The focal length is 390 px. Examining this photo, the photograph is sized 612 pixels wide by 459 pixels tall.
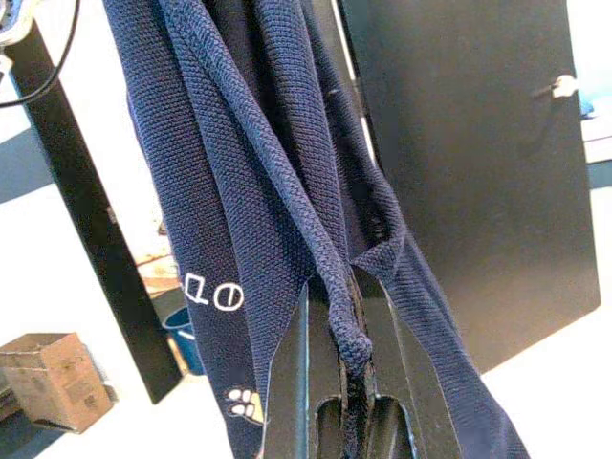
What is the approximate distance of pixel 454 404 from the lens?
0.124m

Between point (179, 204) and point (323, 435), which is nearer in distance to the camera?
point (323, 435)

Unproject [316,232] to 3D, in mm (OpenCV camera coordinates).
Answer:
(3, 2, 92)

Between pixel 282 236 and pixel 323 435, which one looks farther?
pixel 282 236

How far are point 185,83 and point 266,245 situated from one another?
52 millimetres

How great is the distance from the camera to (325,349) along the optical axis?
7.2cm

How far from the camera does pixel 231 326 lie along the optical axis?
0.127 m

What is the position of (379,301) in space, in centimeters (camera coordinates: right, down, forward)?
(1.7, 1.8, 8.6)

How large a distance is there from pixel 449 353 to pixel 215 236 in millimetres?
84

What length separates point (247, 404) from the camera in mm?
134

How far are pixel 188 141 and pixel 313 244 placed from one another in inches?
2.00

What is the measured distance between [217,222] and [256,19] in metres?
0.060

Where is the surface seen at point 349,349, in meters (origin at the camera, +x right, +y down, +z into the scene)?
(0.008, 0.023, 0.071)

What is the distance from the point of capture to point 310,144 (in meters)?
0.111

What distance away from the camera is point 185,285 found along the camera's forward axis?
0.129m

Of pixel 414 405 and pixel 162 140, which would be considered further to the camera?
pixel 162 140

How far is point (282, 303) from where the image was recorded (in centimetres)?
10.6

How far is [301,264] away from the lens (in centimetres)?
10.3

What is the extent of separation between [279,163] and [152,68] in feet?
0.168

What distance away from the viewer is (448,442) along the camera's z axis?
6.1 centimetres

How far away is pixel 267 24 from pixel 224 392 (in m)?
0.120
